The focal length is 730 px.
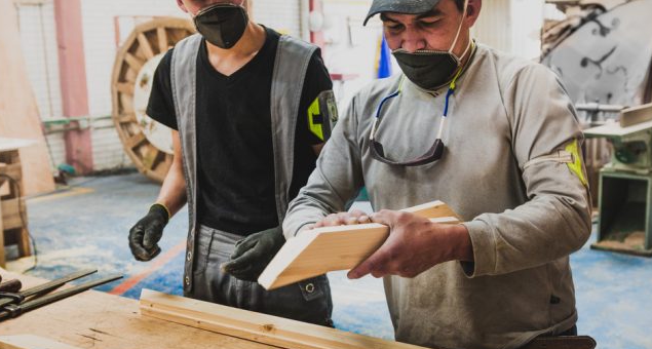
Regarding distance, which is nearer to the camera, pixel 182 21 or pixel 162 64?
pixel 162 64

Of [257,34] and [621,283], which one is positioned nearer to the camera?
[257,34]

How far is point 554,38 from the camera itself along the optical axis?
904cm

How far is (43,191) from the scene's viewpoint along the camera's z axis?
339 inches

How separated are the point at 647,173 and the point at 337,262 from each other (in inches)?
199

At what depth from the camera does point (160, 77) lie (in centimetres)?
249

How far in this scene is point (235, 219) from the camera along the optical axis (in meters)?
2.30

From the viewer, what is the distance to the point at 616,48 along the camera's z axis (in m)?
8.40

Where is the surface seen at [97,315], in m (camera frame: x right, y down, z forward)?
(-0.65, 0.40, 2.09)

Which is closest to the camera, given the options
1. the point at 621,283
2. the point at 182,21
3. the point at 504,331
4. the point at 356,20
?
the point at 504,331

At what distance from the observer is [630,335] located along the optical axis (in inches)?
163

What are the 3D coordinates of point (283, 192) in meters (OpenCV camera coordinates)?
(-0.13, 0.06, 2.24)

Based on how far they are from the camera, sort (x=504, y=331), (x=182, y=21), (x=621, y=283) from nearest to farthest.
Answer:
(x=504, y=331) < (x=621, y=283) < (x=182, y=21)

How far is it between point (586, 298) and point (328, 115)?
10.5ft

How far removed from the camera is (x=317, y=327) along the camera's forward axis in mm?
1805

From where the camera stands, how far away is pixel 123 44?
8659mm

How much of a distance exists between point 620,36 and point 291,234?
773 cm

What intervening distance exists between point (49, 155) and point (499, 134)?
8.90 meters

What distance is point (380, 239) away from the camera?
142cm

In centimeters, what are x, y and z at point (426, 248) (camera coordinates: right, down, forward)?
(19, 14, 138)

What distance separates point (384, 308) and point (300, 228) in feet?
10.3

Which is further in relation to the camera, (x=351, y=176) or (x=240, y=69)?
(x=240, y=69)

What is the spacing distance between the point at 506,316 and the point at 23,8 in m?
8.93
